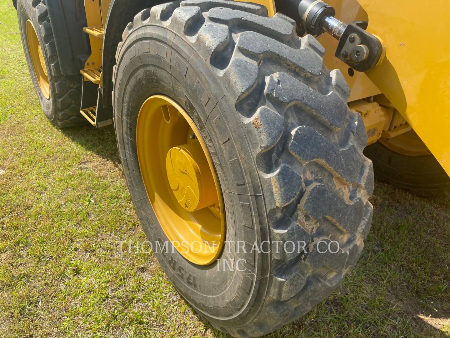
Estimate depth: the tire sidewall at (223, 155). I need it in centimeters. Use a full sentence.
The range from the camera to the tire sidewall at (223, 155) is 180 centimeters.

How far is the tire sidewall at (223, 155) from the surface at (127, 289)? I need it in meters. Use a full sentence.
Measured in 3D, the distance from the tire sidewall at (223, 155) to the surface at (127, 289) is 1.07 meters.

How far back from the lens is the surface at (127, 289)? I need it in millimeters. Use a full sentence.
The camera is separated from the surface at (127, 289) by 2509 millimeters.

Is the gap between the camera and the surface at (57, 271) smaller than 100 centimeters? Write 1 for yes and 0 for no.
0

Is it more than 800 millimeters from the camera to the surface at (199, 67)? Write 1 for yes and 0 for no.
1

